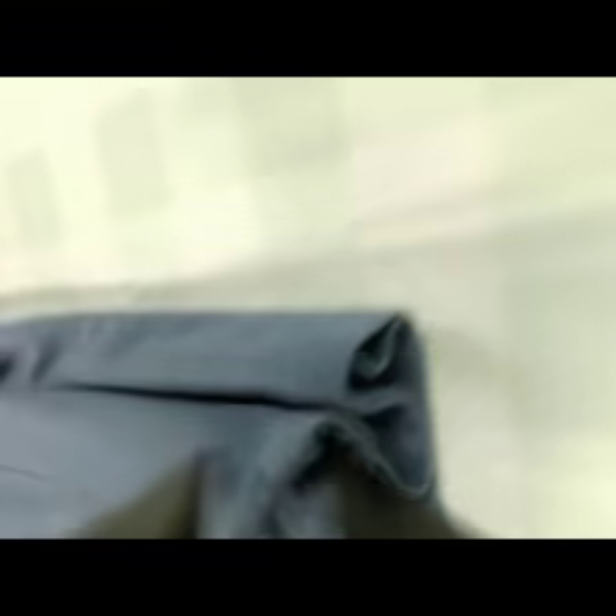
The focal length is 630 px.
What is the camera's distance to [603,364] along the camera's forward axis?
0.492ft

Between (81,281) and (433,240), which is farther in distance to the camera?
(81,281)

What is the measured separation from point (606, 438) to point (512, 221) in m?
0.058

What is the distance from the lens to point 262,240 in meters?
0.214

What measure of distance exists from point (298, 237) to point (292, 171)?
0.021 metres

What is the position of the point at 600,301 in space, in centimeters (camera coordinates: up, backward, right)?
(1.0, -14.7, 7.8)

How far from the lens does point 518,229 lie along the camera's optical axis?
0.158 meters

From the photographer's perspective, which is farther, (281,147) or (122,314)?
(122,314)

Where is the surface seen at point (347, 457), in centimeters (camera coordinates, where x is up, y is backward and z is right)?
(-3.4, -18.6, 2.4)

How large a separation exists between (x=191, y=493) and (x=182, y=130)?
13.3 centimetres

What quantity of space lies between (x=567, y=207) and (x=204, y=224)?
4.93 inches

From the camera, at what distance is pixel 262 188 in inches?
8.21

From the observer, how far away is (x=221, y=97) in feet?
0.687

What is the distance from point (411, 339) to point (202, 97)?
0.109 metres

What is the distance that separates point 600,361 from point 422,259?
0.053 metres

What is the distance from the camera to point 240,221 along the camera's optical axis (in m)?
0.219

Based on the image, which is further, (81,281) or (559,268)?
(81,281)

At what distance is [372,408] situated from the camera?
19.7 centimetres

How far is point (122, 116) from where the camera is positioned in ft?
0.805

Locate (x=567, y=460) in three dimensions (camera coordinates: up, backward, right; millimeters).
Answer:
(-30, -162, 77)

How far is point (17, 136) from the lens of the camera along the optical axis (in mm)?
298
